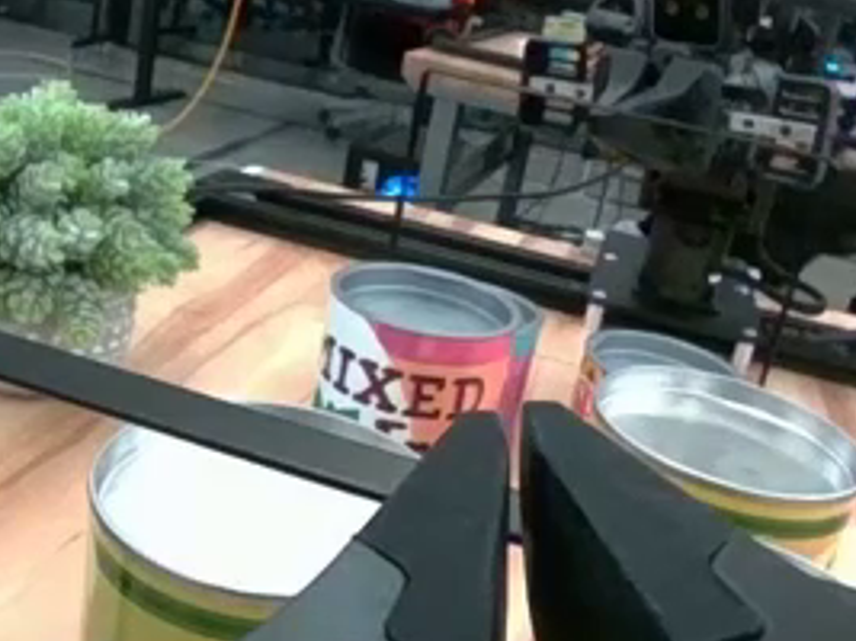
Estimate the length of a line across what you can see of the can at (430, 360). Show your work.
Real span ≈ 4.8 cm
Endpoints: (325, 344), (509, 372)
Span in pixels = sqrt((509 - 325)^2 + (372 - 344)^2) = 186 px
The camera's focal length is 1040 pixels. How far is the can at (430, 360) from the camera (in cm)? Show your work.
Distance from the camera = focal length * real span / span in pixels = 1040 * 4.8 / 186 = 26.8 cm
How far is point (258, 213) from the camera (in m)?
0.832
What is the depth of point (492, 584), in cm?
6.7
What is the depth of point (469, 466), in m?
0.088
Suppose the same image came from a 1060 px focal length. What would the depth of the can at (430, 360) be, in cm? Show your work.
Distance from the camera = focal length * real span / span in pixels = 1060 * 4.8 / 186 = 27.4 cm
